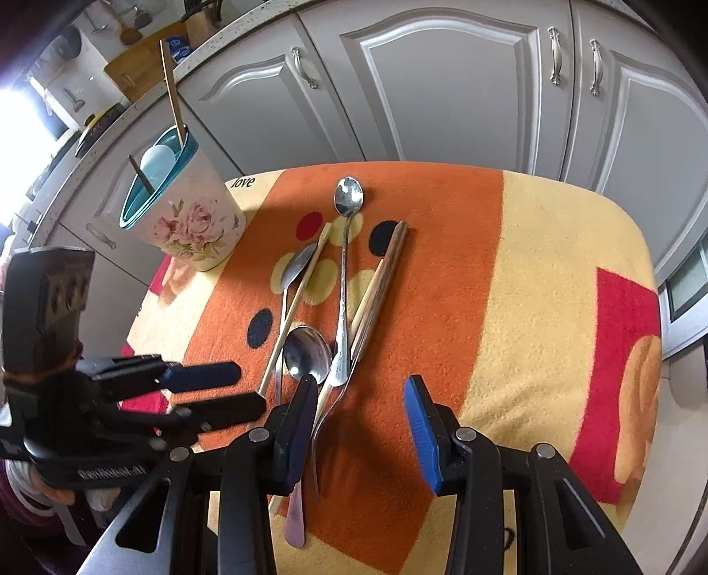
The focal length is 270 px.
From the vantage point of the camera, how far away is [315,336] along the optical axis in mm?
179

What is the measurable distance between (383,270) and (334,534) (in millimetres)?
190

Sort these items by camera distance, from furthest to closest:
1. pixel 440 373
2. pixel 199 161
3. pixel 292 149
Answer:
pixel 292 149, pixel 199 161, pixel 440 373

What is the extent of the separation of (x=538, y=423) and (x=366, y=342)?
0.405 ft

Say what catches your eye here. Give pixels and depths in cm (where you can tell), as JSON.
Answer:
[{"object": "floral utensil holder", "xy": [190, 217], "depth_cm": 21.5}, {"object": "chopstick", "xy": [173, 89]}]

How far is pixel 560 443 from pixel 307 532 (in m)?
0.17

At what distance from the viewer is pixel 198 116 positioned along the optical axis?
1.767ft

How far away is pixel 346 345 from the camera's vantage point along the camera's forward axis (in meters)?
0.18

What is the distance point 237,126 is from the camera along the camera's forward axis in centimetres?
56.8

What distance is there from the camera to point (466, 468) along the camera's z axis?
0.07 metres

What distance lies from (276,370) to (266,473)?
131 millimetres

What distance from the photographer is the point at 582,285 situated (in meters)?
0.14

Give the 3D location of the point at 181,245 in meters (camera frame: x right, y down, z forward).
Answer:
(-0.179, -0.070, 0.232)

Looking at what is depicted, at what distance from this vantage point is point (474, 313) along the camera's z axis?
0.17m

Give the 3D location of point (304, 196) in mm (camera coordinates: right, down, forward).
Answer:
(-56, -129, 275)

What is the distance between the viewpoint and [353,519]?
13.7cm

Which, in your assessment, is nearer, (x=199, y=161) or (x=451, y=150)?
(x=199, y=161)

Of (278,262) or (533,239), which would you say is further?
(278,262)
